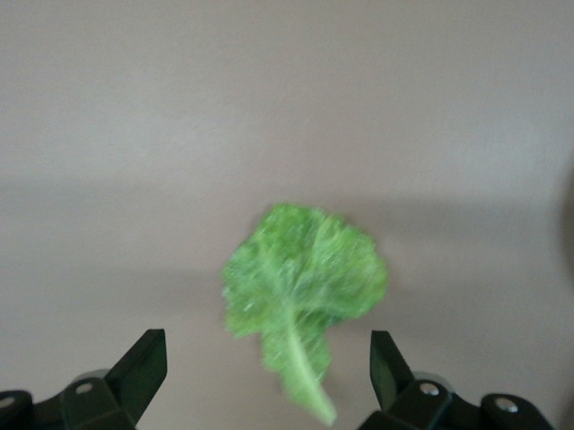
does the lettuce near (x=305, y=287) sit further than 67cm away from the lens no
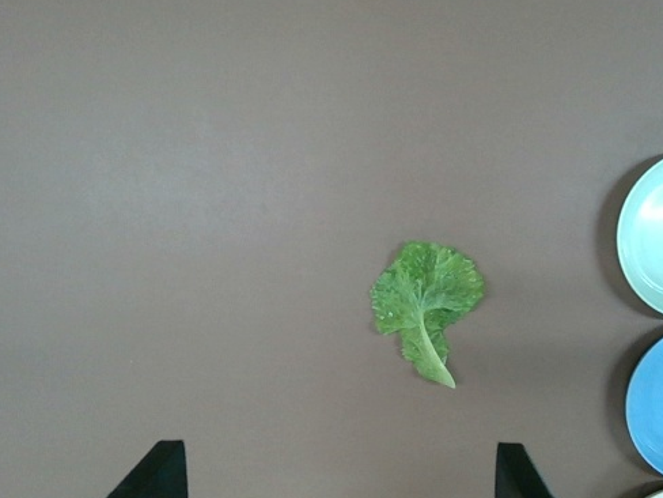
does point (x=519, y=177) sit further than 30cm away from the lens yes
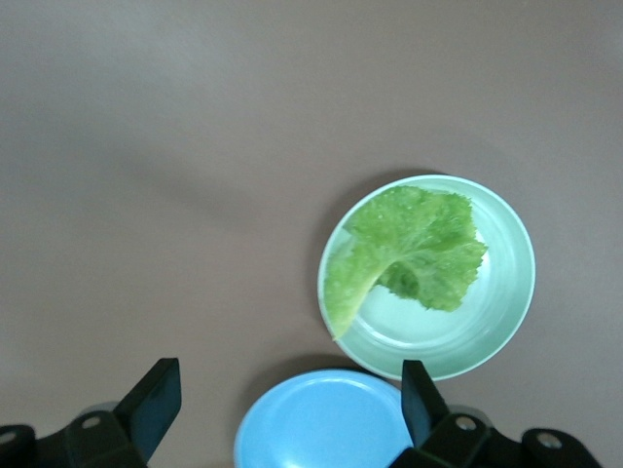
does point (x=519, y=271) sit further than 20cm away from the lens yes
